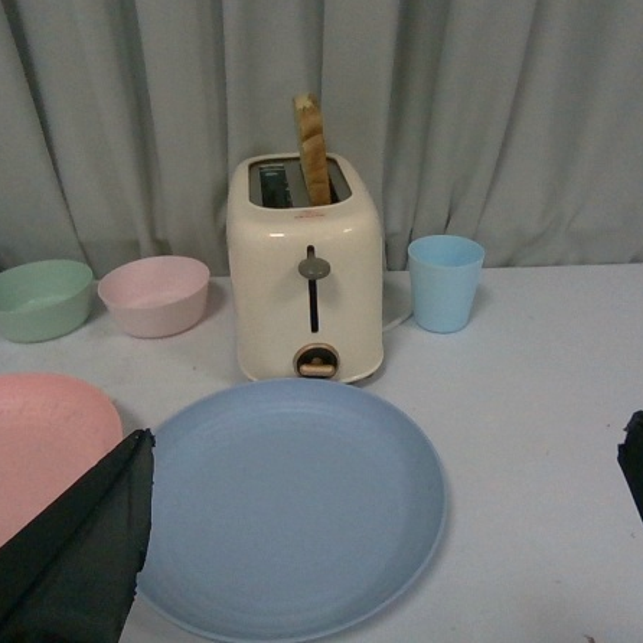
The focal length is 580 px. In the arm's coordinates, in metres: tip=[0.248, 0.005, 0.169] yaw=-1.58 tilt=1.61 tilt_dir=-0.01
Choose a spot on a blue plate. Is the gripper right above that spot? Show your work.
Blue plate: pixel (299, 506)
Where the gripper would land: below the image
Offset right in the image: about -0.029 m
Offset up in the image: about 0.216 m
Image right, in the arm's axes = (cos(yaw), sin(yaw)) = (cos(-1.58), sin(-1.58)) = (-0.009, -1.000)
Image up, in the arm's axes = (-sin(yaw), cos(yaw)) = (1.000, -0.009)
Move = offset right * image right + offset up * image up = -0.029 * (-0.009, -1.000) + 0.216 * (1.000, -0.009) = (0.216, 0.027) m
Target = tip + move = (0.248, 0.005) + (0.216, 0.027) = (0.464, 0.032) m
Length of the move = sqrt(0.216^2 + 0.027^2) = 0.218 m
Lined up (within 0.02 m)? 0.218 >= 0.02, so no
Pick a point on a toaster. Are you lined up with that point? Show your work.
Toaster: pixel (306, 261)
Where the gripper would land: below the image
Offset right in the image: about -0.021 m
Offset up in the image: about 0.327 m
Image right, in the arm's axes = (cos(yaw), sin(yaw)) = (cos(-1.58), sin(-1.58)) = (-0.009, -1.000)
Image up, in the arm's axes = (-sin(yaw), cos(yaw)) = (1.000, -0.009)
Move = offset right * image right + offset up * image up = -0.021 * (-0.009, -1.000) + 0.327 * (1.000, -0.009) = (0.327, 0.018) m
Target = tip + move = (0.248, 0.005) + (0.327, 0.018) = (0.575, 0.023) m
Length of the move = sqrt(0.327^2 + 0.018^2) = 0.327 m
Lined up (within 0.02 m)? 0.327 >= 0.02, so no
